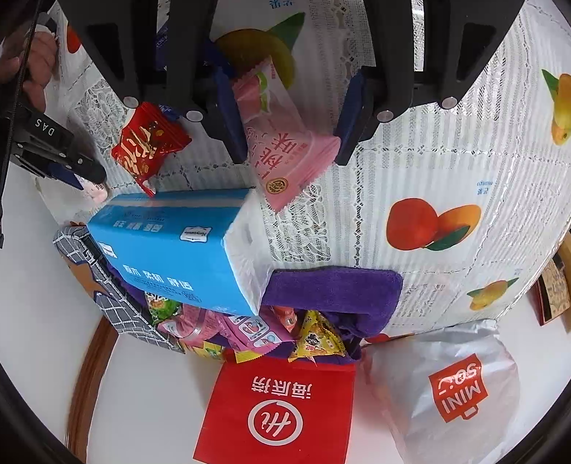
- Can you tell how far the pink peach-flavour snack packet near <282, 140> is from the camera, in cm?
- 9.6 cm.
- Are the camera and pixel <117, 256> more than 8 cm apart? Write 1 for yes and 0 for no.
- 1
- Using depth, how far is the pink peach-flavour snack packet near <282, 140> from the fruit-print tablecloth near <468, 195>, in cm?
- 13.3 cm.
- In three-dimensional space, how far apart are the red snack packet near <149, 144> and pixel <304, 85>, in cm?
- 10.0 cm.
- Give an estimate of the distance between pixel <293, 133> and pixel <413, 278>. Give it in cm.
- 17.6 cm.
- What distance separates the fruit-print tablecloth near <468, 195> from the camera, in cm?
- 11.8 cm.
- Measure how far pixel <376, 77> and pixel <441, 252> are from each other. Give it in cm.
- 16.1 cm.
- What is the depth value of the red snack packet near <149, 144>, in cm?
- 11.5 cm.
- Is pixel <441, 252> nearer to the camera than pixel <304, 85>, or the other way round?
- Pixel <304, 85>.
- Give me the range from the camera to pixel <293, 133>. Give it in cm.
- 9.5 cm.
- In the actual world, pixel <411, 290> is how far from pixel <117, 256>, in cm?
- 28.1 cm.
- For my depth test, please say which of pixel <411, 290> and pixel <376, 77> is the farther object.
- Pixel <411, 290>.
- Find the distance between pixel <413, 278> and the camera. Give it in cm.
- 18.7 cm.
